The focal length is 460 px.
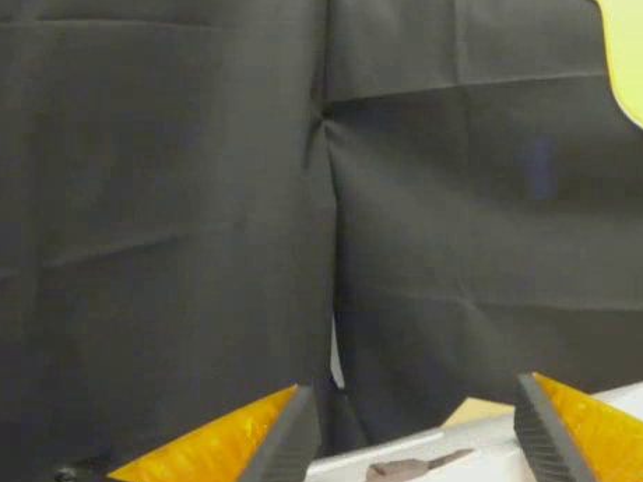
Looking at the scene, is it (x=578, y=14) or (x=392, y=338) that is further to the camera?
(x=392, y=338)

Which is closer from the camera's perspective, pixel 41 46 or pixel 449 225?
pixel 41 46

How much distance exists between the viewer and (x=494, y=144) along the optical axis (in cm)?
66.2

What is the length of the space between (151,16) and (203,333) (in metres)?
0.627

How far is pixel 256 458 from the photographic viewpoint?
108mm

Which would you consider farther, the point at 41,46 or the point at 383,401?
the point at 383,401

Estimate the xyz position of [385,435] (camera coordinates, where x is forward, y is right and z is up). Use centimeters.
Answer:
(96.6, 12.8, -52.9)

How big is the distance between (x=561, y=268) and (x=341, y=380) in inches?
23.52

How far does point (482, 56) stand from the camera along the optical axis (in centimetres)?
64.9

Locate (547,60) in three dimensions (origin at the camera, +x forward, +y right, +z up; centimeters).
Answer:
(57.3, 34.3, 31.7)

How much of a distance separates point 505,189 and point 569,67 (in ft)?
0.813

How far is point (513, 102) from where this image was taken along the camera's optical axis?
622 millimetres

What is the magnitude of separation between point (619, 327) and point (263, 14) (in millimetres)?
915

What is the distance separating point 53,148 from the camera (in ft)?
1.868

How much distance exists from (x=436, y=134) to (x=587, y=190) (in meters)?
0.281

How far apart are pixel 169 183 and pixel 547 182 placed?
2.003ft

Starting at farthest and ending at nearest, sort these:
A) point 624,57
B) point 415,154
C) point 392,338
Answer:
1. point 392,338
2. point 415,154
3. point 624,57

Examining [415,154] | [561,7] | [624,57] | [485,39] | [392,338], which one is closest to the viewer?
[624,57]

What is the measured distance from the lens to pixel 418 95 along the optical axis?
2.408 ft

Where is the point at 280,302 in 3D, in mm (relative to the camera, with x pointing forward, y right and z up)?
(863, -83, -136)

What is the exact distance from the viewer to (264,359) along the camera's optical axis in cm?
85.0

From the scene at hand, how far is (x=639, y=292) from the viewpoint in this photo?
0.550 m

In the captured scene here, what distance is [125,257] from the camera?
676 millimetres
